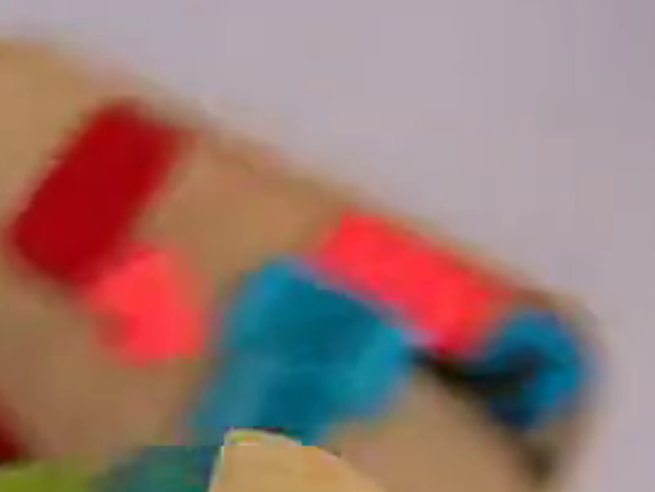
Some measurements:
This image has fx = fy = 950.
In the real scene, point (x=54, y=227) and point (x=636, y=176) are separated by 213 mm, point to point.
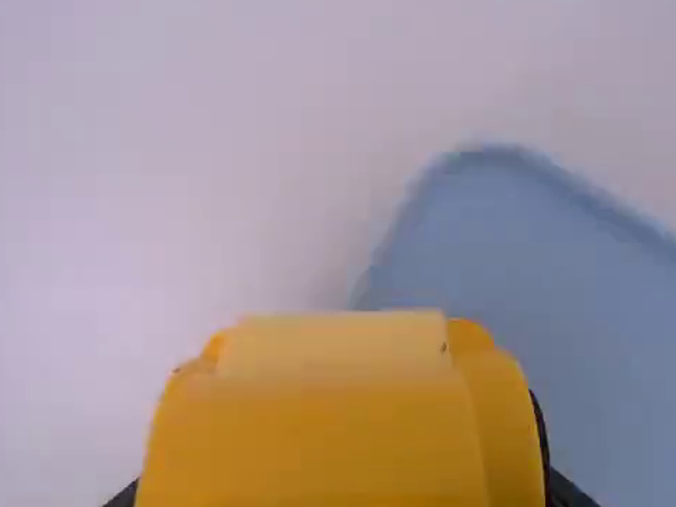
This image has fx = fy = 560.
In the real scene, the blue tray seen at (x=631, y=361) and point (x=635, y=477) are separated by 43 mm, point to point.
